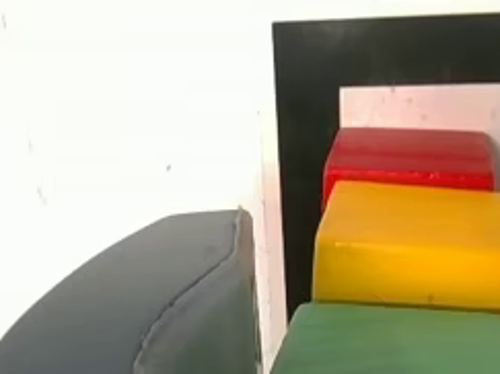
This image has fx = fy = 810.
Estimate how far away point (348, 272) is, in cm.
16.1
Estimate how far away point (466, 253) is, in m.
0.155
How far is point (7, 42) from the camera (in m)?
0.236
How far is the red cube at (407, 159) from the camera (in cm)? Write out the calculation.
Physical size ~ 4.3 cm
Edge pixels: (325, 165), (491, 153)
Apparent size = sqrt((491 - 325)**2 + (165 - 153)**2) = 166 px
Depth = focal length * physical size / apparent size = 810 * 4.3 / 166 = 21.0 cm
